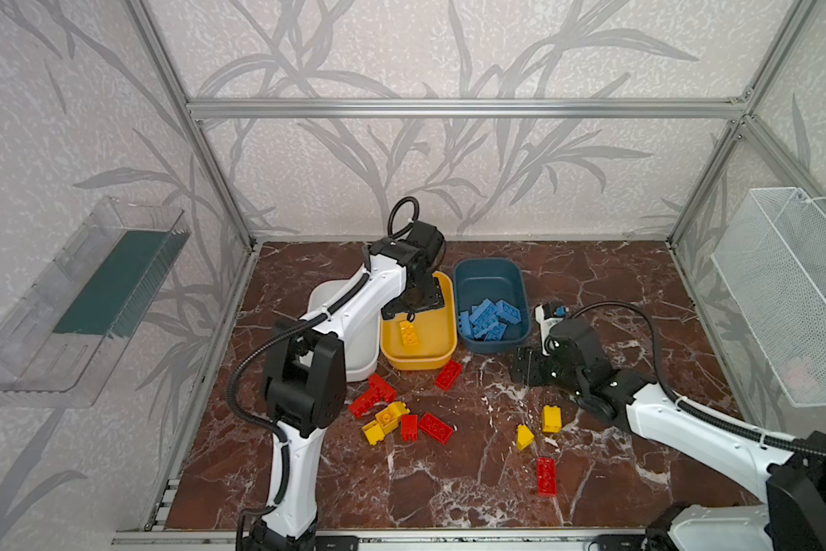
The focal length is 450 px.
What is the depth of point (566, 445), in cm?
87.8
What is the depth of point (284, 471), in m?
0.59
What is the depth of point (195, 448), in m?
0.88
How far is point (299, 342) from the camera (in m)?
0.58
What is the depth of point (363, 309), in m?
0.60
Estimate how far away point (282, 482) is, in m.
0.59
